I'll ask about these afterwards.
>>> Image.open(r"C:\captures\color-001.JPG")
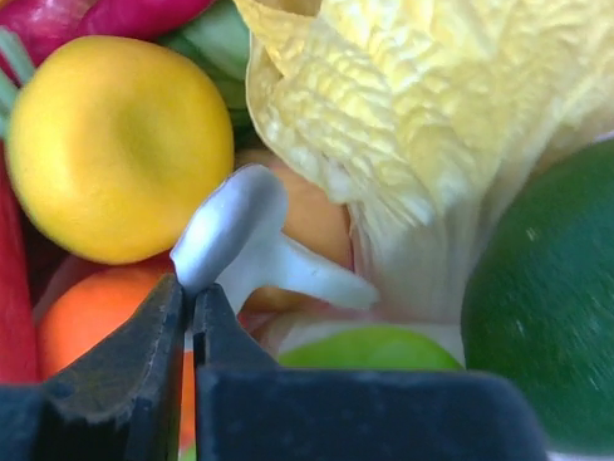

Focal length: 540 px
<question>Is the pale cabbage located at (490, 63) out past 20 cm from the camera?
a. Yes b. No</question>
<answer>b. No</answer>
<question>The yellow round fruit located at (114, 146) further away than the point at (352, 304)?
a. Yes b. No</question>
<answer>b. No</answer>
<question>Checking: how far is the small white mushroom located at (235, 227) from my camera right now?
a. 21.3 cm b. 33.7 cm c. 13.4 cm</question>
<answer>c. 13.4 cm</answer>
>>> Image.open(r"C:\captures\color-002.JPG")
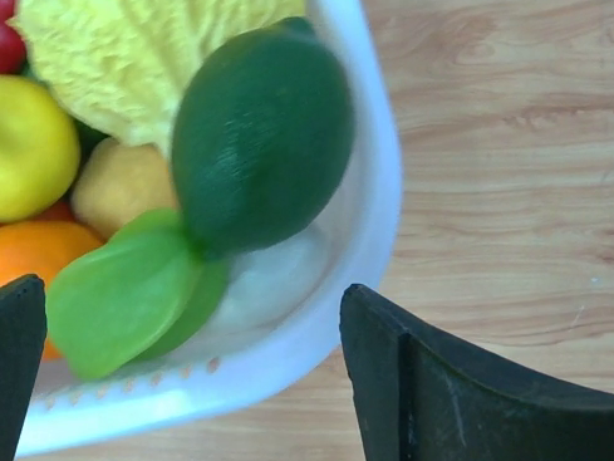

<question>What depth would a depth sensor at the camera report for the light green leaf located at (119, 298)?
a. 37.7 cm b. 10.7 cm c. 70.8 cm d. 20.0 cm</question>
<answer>d. 20.0 cm</answer>
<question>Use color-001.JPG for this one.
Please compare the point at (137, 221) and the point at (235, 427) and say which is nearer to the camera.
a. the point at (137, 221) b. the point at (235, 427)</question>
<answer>b. the point at (235, 427)</answer>
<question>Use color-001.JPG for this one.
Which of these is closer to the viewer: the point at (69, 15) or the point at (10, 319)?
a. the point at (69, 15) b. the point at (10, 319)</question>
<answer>b. the point at (10, 319)</answer>
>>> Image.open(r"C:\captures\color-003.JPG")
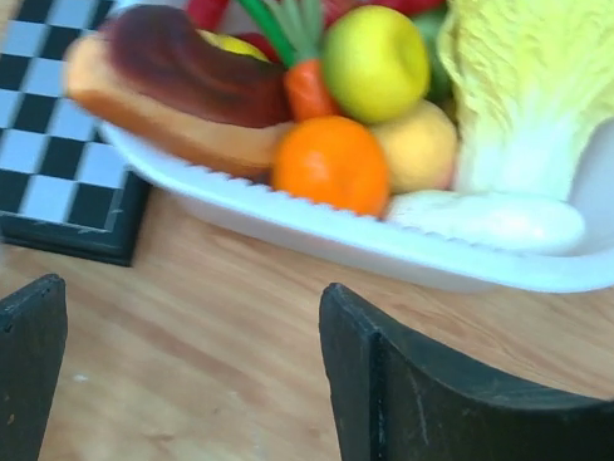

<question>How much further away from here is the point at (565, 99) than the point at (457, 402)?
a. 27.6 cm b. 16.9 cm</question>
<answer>a. 27.6 cm</answer>
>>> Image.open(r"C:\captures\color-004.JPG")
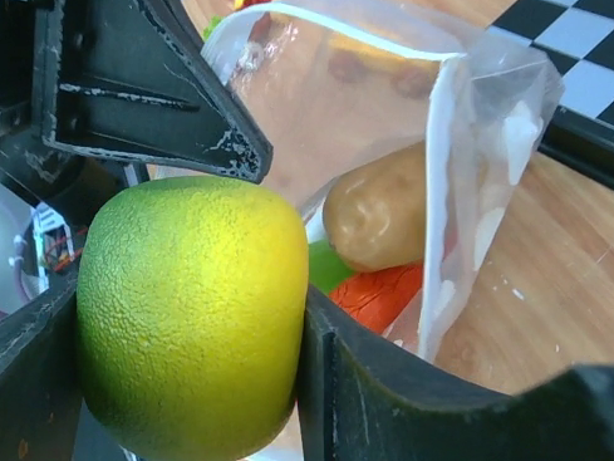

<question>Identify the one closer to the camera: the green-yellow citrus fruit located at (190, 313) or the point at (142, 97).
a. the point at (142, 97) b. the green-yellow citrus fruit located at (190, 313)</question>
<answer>b. the green-yellow citrus fruit located at (190, 313)</answer>
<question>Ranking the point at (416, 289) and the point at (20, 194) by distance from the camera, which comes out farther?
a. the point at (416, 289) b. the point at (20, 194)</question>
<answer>b. the point at (20, 194)</answer>
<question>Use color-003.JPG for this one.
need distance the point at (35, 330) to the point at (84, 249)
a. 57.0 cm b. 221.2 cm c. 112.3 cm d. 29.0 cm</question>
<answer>d. 29.0 cm</answer>
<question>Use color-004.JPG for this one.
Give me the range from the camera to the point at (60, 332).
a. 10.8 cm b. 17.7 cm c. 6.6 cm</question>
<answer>a. 10.8 cm</answer>
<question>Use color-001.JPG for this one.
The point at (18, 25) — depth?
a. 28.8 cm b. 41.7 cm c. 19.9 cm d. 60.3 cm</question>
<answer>c. 19.9 cm</answer>
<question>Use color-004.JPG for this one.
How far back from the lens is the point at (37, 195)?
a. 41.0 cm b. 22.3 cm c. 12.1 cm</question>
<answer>a. 41.0 cm</answer>
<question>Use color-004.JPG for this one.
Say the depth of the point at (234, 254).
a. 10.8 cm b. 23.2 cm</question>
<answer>a. 10.8 cm</answer>
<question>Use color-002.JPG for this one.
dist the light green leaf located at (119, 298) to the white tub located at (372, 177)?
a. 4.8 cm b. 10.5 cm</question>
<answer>b. 10.5 cm</answer>
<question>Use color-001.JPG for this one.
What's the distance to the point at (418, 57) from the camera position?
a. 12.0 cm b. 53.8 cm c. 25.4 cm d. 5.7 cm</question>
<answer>a. 12.0 cm</answer>
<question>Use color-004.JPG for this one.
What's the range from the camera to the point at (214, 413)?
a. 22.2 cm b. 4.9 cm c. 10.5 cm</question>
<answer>c. 10.5 cm</answer>
